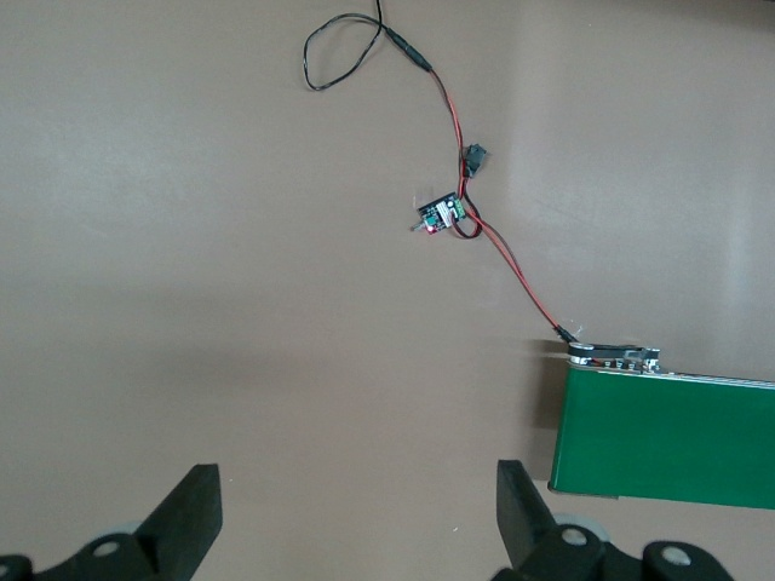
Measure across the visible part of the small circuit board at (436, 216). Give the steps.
Real span ≈ 6.4 cm
Edges: (413, 227), (461, 205)
Span in the image = √((461 − 413)² + (227 − 205)²) = 53 px
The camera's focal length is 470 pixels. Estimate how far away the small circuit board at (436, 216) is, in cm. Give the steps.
Distance = focal length × real span / span in the image = 470 × 6.4 / 53 = 56.8 cm
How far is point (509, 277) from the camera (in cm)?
59.0
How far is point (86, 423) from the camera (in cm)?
59.5
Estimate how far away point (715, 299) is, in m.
0.60
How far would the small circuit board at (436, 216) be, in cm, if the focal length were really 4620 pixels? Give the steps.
Distance = focal length × real span / span in the image = 4620 × 6.4 / 53 = 557.9 cm
